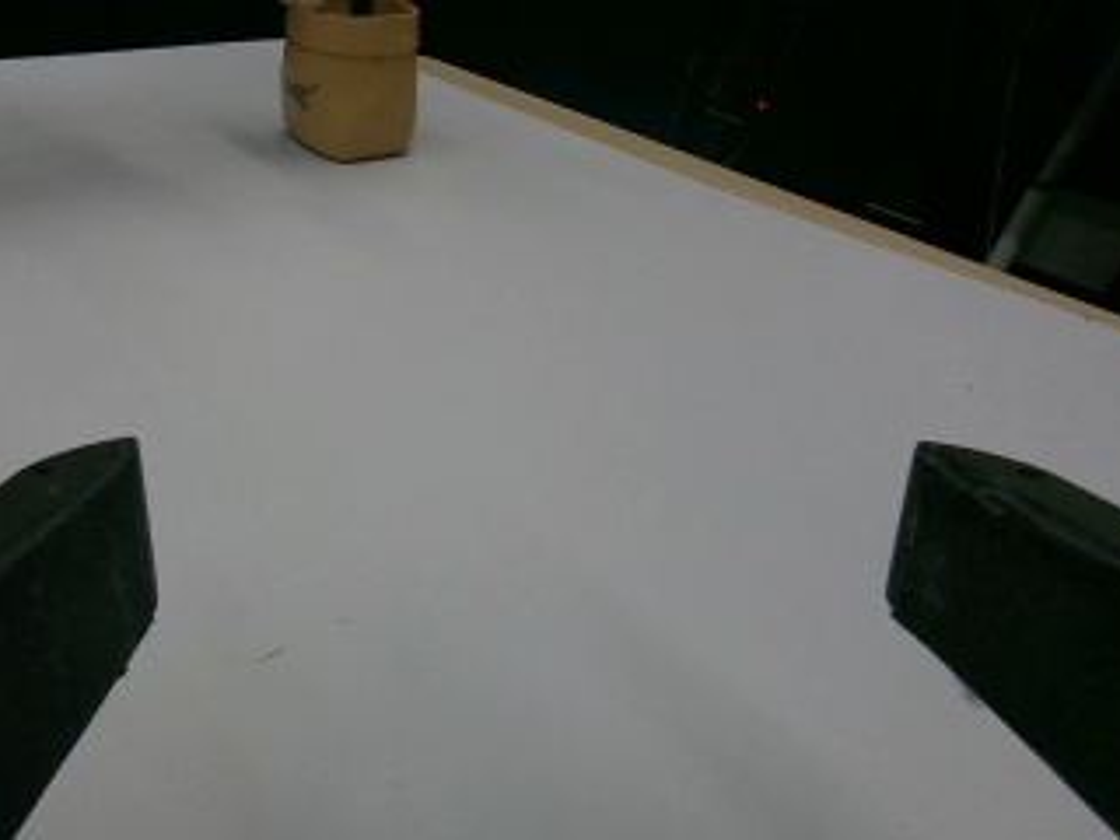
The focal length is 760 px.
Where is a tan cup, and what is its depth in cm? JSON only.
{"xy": [348, 75], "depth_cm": 40.4}
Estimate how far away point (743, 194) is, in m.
0.494
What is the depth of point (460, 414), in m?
0.255
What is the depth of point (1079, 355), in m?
0.326
